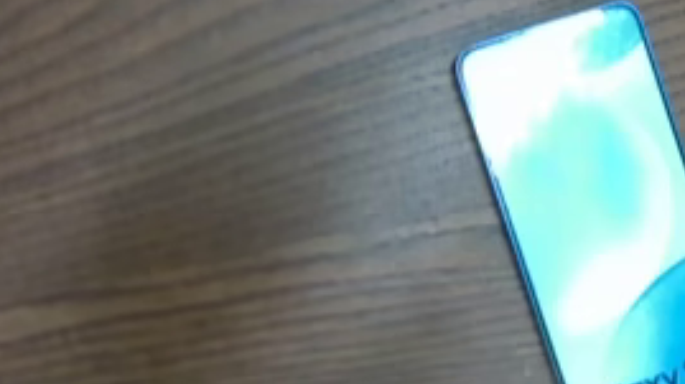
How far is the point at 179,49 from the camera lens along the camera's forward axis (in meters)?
0.314

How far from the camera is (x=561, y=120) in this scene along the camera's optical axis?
30.5 centimetres

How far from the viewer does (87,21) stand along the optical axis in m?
0.314

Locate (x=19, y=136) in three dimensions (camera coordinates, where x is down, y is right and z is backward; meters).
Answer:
(-0.020, -0.112, -0.313)

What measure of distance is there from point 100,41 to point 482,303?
0.555ft

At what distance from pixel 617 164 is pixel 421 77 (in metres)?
0.082

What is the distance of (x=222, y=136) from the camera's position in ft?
1.028

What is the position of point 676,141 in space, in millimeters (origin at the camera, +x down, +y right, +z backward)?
(-20, 129, -304)

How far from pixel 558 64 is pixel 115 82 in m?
0.162

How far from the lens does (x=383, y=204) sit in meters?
0.313

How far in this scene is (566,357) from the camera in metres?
0.304

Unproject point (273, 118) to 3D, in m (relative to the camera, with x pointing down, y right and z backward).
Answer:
(-0.027, -0.024, -0.313)

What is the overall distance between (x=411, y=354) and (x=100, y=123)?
0.141 m

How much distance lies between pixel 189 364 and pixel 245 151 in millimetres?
80

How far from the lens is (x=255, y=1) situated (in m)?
0.314

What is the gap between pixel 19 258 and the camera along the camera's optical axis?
313 millimetres

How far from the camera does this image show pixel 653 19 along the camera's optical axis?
315 mm
